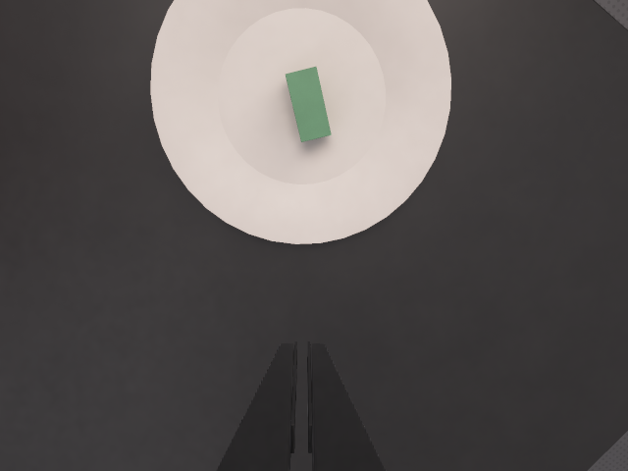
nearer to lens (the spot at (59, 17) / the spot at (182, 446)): The spot at (59, 17).
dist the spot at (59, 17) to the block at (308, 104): 23.6 centimetres.
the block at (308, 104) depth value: 35.6 centimetres.
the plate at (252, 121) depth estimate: 39.3 centimetres.
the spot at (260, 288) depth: 44.0 centimetres.
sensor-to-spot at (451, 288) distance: 44.3 centimetres.
